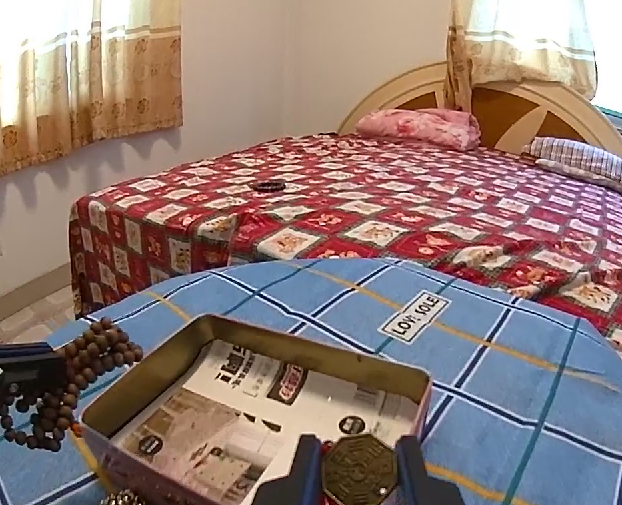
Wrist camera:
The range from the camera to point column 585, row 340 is 0.332 meters.
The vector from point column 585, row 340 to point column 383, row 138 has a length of 1.833 meters.
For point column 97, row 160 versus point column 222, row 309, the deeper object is point column 97, row 160.
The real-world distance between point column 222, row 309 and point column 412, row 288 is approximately 0.206 meters.
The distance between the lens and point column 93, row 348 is 0.193 meters.
